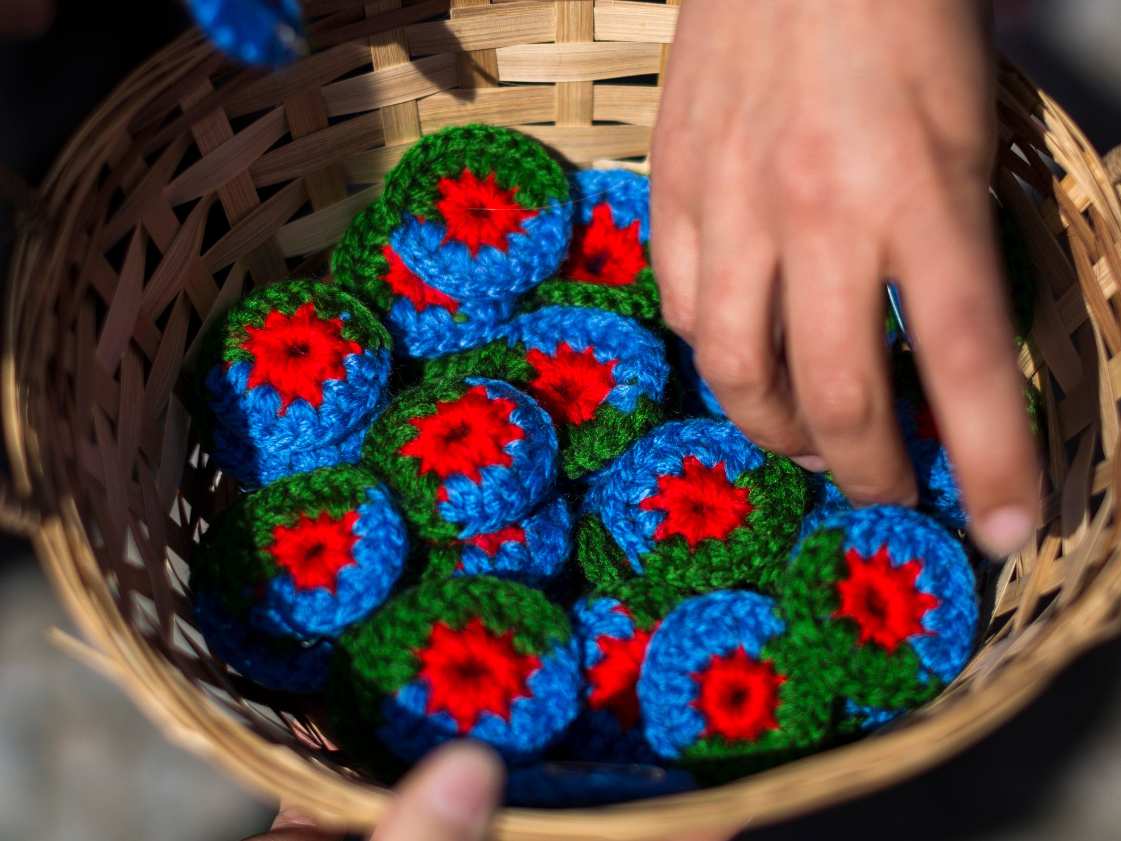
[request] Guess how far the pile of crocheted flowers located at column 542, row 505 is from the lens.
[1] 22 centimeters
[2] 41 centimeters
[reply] [2]
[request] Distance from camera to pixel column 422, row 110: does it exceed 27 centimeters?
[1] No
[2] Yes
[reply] [2]
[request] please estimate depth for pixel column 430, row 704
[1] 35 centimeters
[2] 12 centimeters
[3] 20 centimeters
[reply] [1]
